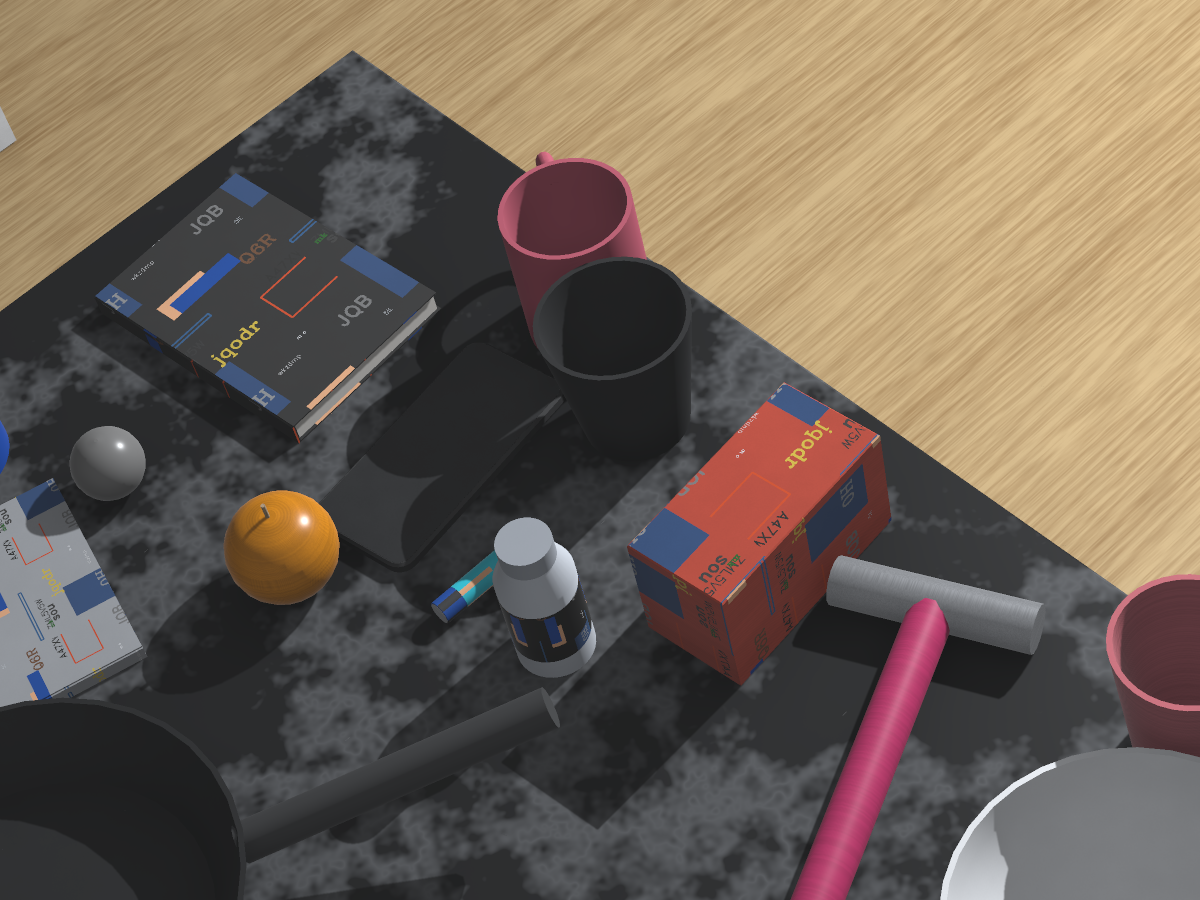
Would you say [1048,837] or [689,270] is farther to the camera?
[689,270]

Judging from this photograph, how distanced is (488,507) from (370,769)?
212mm

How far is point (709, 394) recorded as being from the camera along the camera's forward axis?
1509 millimetres

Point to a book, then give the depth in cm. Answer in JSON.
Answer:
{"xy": [268, 306], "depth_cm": 158.6}

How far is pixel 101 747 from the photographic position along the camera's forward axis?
4.601 ft

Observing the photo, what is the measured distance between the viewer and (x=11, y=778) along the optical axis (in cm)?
141.4

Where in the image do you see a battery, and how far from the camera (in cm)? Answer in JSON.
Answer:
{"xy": [466, 590], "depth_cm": 143.8}

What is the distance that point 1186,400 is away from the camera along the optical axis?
253.3 centimetres

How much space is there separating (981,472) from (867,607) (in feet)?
3.806

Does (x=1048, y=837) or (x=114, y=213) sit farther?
(x=114, y=213)

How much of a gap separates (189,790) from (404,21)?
5.888 feet

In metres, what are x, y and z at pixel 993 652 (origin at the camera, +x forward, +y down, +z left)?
(1.374, 0.104, -0.203)

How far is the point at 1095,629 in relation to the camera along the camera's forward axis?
137.2 centimetres

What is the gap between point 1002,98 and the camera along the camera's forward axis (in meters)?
2.813

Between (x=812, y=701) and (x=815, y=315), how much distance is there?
1331 mm

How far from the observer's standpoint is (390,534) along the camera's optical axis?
1.476m

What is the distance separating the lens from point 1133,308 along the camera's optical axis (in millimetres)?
2612

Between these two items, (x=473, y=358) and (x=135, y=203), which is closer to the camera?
(x=473, y=358)

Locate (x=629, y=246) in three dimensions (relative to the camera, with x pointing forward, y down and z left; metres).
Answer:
(1.484, -0.113, -0.016)
